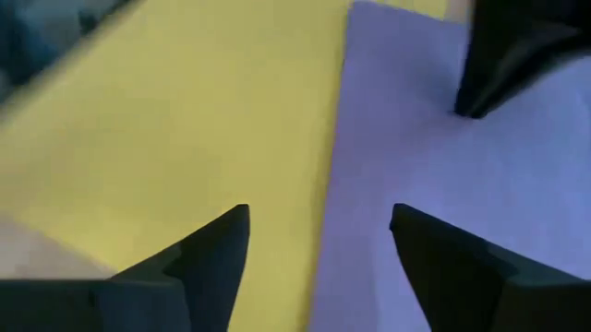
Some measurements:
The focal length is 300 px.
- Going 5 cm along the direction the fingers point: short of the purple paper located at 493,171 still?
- yes
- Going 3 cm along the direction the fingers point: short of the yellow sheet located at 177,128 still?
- yes
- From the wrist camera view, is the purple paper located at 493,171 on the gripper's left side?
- no
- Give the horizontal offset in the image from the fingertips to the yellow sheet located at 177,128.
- left 82 mm
